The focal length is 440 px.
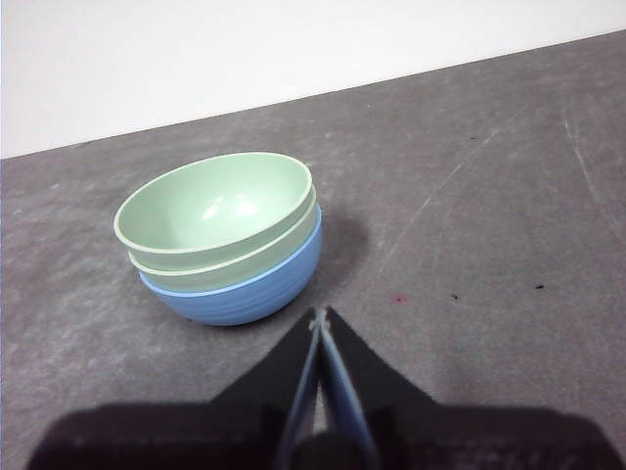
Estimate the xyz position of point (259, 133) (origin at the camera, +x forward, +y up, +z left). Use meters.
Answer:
(0.662, 0.150, 0.092)

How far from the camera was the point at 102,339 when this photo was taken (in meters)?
0.34

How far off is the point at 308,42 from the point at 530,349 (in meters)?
0.61

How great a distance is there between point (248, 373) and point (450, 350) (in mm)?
199

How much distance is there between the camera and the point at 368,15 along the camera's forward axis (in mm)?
687

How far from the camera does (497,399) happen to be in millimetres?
231

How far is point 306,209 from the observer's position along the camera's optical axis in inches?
11.32

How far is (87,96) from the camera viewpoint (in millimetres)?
796

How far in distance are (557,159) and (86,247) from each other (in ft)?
1.58

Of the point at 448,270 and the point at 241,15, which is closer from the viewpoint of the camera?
the point at 448,270

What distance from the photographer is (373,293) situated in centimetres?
31.9

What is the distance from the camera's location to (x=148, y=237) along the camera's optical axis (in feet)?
1.06

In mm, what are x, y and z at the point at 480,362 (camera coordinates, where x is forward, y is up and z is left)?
(251, -73, -91)

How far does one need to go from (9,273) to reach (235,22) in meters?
0.49

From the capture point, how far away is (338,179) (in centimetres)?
48.0

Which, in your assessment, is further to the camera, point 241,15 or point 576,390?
point 241,15

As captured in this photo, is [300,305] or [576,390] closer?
[576,390]

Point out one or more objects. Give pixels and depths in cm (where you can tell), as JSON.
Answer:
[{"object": "table", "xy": [490, 197], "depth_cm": 38.3}, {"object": "stacked bowls", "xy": [224, 236]}]
